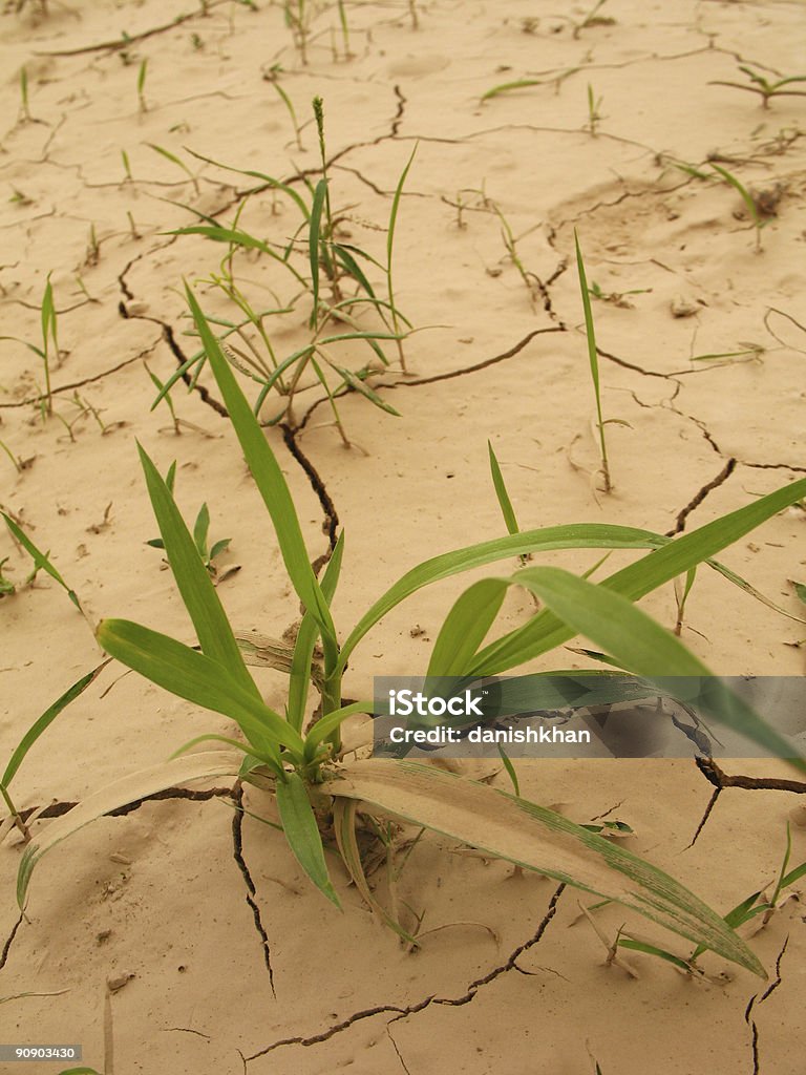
**Question:** Measure how far the small green seedling at (593, 366) and the green grass blade at (537, 846) are from each other.
A) 38.1cm
B) 24.6cm
**Answer:** B) 24.6cm

**Question:** Depth of the small green seedling at (593, 366) from the viewer?
A) 58.5cm
B) 41.4cm
**Answer:** A) 58.5cm

**Question:** How far from the camera would you say the green grass blade at (537, 846) is?
A) 44.1cm
B) 29.5cm
C) 65.9cm
**Answer:** A) 44.1cm

